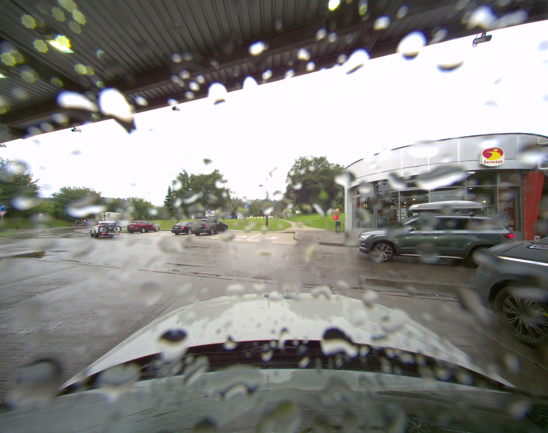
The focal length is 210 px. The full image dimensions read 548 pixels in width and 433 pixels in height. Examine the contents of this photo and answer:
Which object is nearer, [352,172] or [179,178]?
[352,172]

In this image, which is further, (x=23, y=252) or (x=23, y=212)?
(x=23, y=212)

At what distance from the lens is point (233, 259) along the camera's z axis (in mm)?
7574

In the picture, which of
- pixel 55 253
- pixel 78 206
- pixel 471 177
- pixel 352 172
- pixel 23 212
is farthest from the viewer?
pixel 78 206

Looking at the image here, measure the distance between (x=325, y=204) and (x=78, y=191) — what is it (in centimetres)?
6535

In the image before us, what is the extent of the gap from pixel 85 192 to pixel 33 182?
754 inches

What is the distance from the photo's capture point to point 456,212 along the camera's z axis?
266 inches

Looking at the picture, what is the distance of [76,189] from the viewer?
63002 mm

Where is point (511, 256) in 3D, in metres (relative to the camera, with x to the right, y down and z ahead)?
(2.96, 0.51, 2.60)

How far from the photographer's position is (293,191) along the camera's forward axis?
147ft

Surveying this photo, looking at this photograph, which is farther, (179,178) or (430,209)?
(179,178)

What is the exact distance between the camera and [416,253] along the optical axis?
653cm

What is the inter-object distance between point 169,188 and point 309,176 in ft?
106

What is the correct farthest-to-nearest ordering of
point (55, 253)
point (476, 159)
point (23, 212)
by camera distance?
point (23, 212), point (476, 159), point (55, 253)

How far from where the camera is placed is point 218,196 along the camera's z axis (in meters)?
53.0

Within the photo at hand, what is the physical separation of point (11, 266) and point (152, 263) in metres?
4.54

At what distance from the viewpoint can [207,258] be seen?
7.82 metres

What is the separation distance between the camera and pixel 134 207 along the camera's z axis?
228ft

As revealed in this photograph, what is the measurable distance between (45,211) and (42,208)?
3.04 ft

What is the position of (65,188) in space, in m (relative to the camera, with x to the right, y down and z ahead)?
(-56.69, -7.13, 54.76)

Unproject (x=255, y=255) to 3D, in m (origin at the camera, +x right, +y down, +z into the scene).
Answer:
(-0.89, 1.60, 8.26)

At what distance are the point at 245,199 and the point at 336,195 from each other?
2145cm

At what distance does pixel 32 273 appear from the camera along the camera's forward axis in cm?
586
